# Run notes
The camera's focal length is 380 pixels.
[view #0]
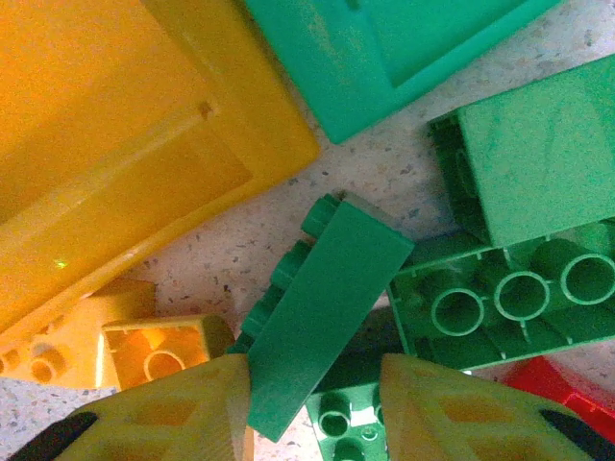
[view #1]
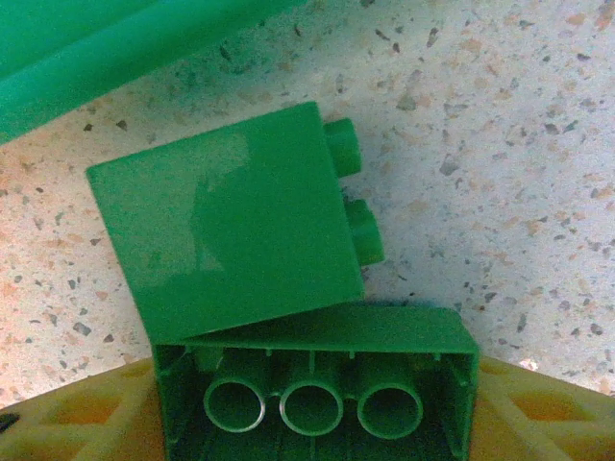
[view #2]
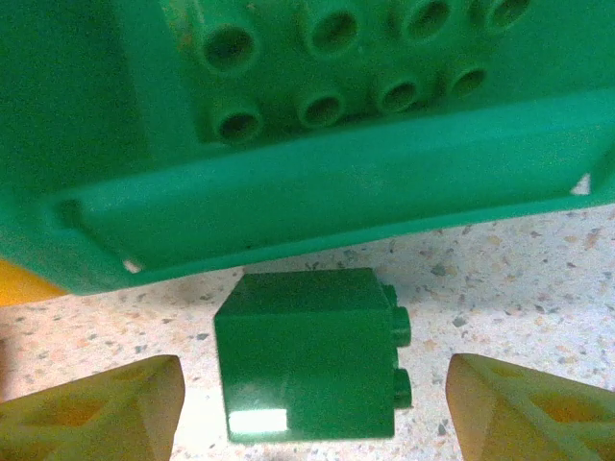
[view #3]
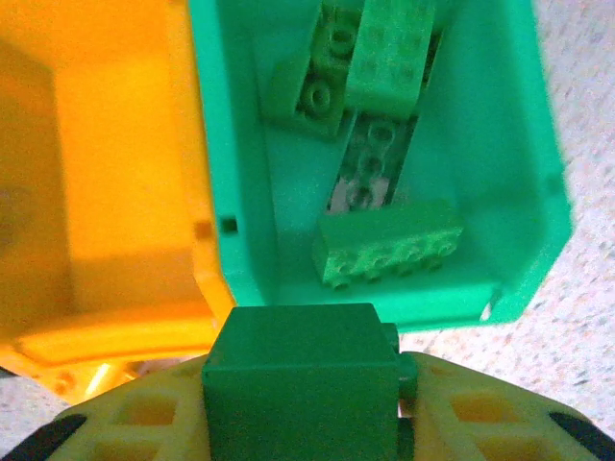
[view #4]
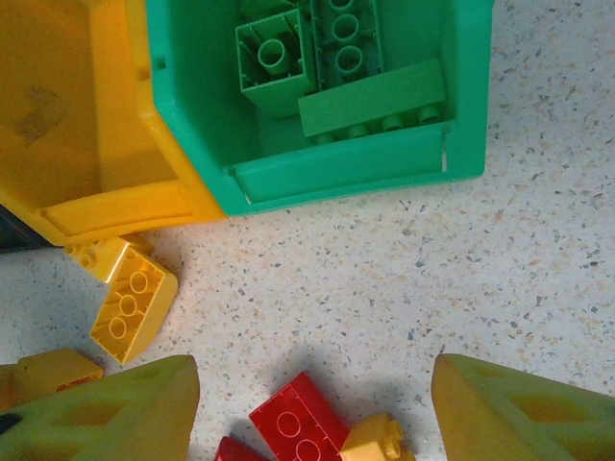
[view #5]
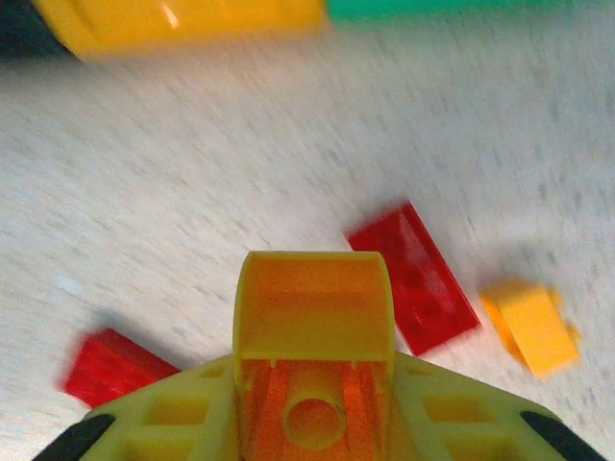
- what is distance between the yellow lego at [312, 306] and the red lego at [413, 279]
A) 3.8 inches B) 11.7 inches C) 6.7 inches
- A
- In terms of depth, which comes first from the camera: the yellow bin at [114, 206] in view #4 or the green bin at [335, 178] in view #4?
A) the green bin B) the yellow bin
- A
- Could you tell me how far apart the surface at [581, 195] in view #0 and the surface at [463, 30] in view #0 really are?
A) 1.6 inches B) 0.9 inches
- A
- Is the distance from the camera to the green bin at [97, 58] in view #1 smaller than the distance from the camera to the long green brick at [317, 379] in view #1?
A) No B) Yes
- B
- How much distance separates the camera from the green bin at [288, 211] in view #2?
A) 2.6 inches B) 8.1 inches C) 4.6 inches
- A
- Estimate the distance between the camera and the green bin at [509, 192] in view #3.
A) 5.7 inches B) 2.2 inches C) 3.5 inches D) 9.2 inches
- A
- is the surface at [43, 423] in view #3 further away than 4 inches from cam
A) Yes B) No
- A
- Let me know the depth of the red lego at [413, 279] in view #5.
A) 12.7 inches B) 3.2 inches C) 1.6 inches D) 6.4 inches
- D
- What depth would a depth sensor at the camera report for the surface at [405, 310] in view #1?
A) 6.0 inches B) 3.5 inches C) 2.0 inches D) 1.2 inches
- B
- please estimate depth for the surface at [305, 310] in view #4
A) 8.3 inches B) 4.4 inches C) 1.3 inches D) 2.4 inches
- A
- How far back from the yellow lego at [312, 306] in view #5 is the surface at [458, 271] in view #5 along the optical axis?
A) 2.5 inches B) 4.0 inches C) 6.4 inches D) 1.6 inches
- B
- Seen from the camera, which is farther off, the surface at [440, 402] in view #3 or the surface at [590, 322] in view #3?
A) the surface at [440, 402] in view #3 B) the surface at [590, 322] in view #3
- B
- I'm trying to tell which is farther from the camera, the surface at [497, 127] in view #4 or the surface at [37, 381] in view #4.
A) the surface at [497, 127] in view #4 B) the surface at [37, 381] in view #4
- B
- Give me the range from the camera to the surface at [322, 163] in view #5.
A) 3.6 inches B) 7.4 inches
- B
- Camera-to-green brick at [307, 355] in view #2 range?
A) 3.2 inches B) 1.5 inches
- A
